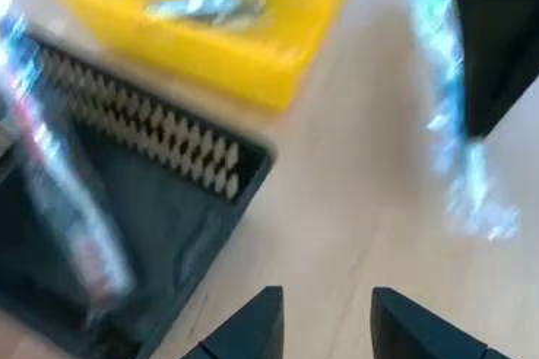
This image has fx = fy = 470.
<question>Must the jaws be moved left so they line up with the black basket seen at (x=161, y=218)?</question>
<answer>Yep.</answer>
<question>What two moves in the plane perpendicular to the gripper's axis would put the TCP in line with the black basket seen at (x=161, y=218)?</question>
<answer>Left 0.073 m, down 0.025 m.</answer>
